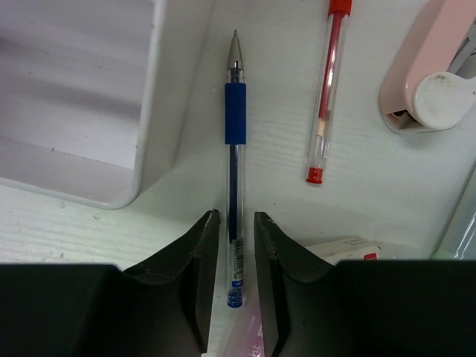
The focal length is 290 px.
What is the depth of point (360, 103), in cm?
15.2
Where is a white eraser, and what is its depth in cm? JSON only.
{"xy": [342, 249], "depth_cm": 14.3}
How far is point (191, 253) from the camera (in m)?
0.09
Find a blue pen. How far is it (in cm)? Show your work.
Position in the image: (235, 149)
Edge pixels: (235, 30), (235, 307)
Apparent span = 307 - 30 = 277 px
Real span ~ 14.1 cm
Distance = focal length * real span / apparent span = 290 * 14.1 / 277 = 14.8 cm
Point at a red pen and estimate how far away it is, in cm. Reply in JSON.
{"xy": [329, 89], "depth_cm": 14.8}
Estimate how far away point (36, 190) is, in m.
0.08
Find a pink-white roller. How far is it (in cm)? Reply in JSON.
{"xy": [424, 82], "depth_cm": 12.7}
